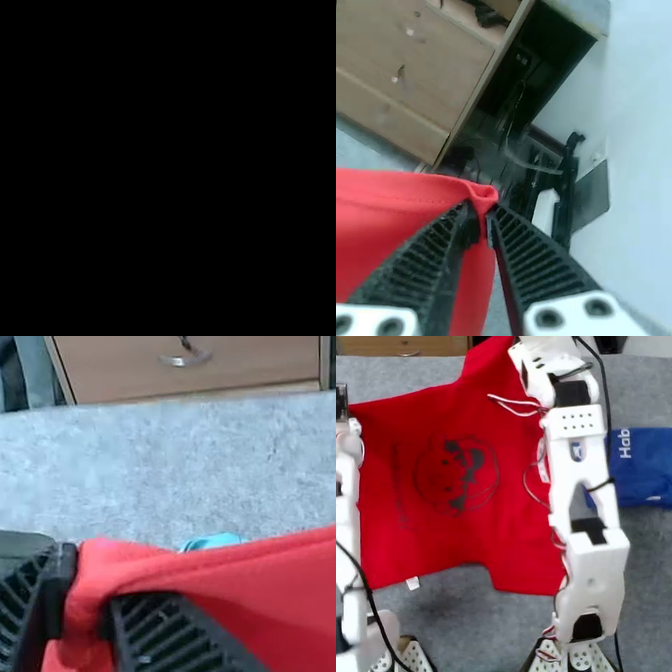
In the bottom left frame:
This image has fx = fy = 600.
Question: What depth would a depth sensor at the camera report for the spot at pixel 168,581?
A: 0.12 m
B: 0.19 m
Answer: A

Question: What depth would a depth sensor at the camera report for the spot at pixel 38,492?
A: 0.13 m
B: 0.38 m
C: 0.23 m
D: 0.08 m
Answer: B

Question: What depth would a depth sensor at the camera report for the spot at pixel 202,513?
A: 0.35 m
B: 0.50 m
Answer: A

